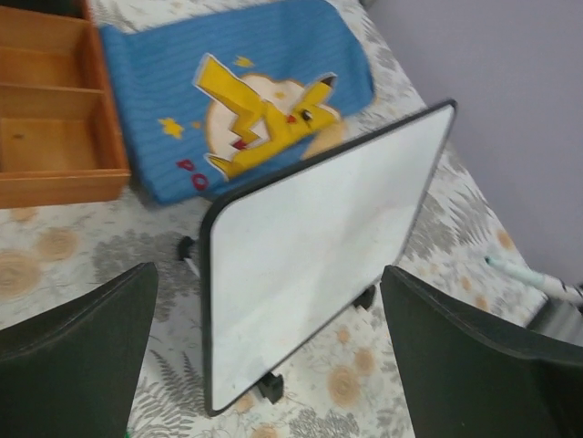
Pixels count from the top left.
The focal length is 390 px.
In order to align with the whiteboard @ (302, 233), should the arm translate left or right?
Right
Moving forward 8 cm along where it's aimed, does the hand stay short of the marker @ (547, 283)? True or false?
False
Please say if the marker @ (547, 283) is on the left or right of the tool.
Right
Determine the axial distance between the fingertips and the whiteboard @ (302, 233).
Approximately 87 mm
